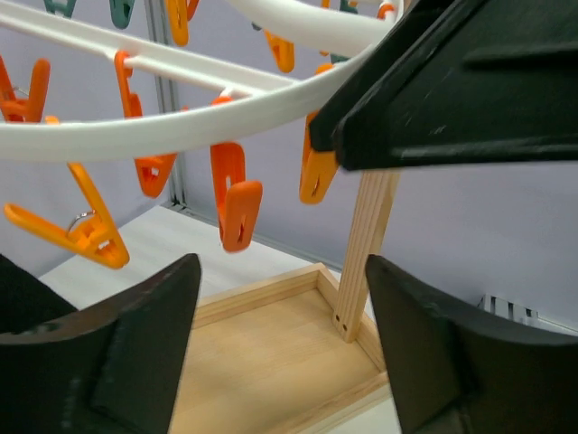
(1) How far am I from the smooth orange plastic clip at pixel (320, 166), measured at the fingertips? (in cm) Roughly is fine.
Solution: 5cm.
